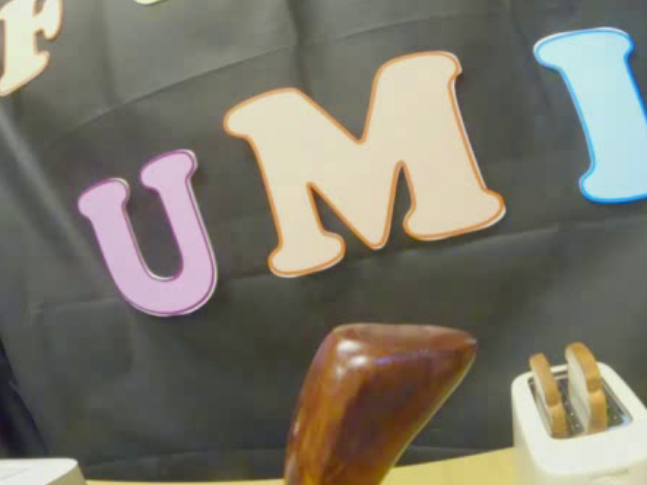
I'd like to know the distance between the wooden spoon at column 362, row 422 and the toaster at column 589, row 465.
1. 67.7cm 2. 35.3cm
2. 35.3cm
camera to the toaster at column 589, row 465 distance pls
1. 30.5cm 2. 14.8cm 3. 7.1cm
1. 30.5cm
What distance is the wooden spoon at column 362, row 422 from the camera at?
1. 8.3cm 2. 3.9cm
1. 8.3cm
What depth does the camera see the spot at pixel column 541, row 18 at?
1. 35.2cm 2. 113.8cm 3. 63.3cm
3. 63.3cm
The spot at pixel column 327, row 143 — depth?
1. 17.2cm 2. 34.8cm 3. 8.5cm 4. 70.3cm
4. 70.3cm
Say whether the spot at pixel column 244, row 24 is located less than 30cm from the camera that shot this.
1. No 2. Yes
1. No
